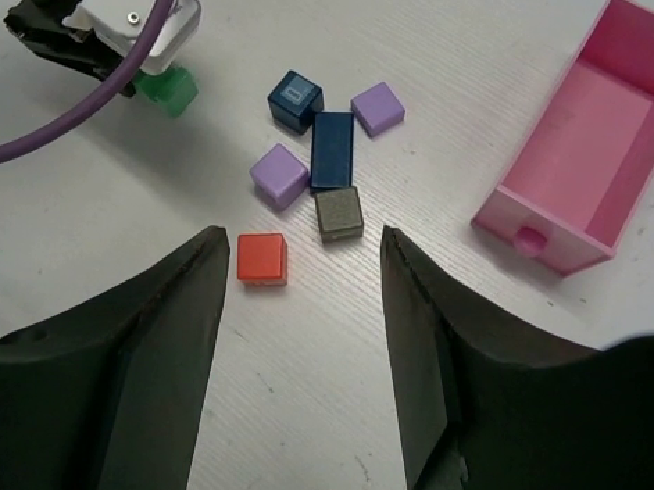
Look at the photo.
<question>If you stood opposite the camera facing the lens, which side is the open pink box at pixel column 597, row 151 on, right or left?</question>
<answer>Left.</answer>
<question>If each object's y is its pixel distance from the top edge of the image, which is nearer zero, the red cube at pixel column 260, row 257 or the blue cube at pixel column 295, row 97?</question>
<answer>The blue cube.</answer>
<question>If the open pink box at pixel column 597, row 151 were pushed directly away from the centre of the photo, which way would it move in the image, right or left?</question>
<answer>Right.</answer>
